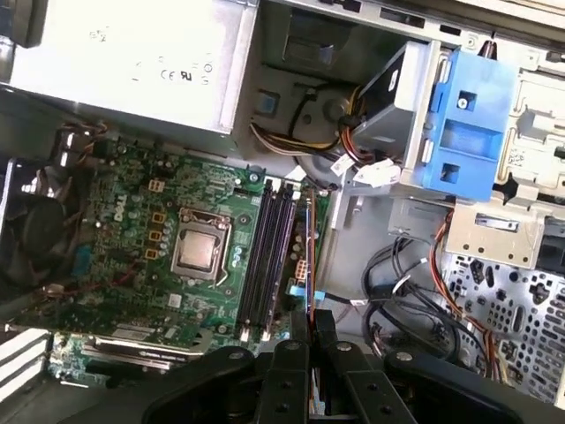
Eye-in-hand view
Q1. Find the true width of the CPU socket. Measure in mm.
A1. 49

